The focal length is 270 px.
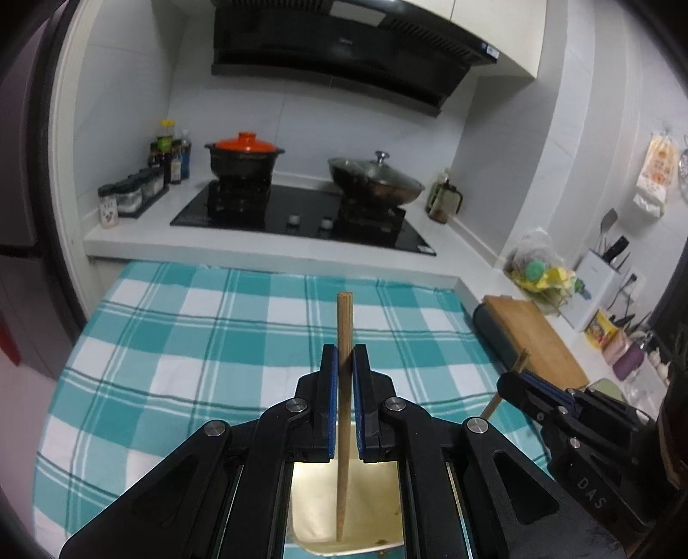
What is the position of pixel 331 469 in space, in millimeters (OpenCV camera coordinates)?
(-13, 234, 278)

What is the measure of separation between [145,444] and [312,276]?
1.580 ft

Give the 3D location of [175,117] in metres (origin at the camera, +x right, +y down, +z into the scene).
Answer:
(-0.653, -0.659, 0.735)

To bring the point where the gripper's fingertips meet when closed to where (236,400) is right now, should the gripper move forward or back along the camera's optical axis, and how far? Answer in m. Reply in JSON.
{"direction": "forward", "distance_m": 0.199}

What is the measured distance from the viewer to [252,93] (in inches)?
30.08

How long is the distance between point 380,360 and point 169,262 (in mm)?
504

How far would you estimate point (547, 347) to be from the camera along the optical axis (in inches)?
18.22

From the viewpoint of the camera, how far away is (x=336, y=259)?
0.60 metres

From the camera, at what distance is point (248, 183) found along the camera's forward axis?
71.6 centimetres

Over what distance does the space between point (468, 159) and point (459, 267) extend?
21.80 inches

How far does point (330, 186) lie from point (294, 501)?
3.384 feet

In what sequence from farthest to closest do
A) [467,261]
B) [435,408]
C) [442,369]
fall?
[467,261] → [442,369] → [435,408]

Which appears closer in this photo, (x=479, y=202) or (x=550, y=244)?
(x=550, y=244)

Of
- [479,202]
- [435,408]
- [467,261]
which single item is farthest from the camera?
[479,202]

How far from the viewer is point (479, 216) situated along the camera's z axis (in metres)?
0.89

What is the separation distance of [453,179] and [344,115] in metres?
0.55

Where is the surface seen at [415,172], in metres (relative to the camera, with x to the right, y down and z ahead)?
(0.323, -0.494, 1.065)

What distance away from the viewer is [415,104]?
820 millimetres

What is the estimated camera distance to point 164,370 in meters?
0.33

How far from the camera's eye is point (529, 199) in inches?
26.13

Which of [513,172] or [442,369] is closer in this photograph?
[442,369]

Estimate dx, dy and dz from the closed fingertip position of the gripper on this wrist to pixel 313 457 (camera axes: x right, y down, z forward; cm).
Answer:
(-0.8, 1.5, -6.5)

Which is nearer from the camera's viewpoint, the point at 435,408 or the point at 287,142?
the point at 435,408

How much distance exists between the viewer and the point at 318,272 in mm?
602

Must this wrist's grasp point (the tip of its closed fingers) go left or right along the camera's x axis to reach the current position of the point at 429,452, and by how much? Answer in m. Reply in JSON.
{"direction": "right", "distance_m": 0.023}

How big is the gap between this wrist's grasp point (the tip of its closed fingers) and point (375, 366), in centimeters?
33.4

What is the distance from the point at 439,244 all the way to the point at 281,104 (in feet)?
2.55
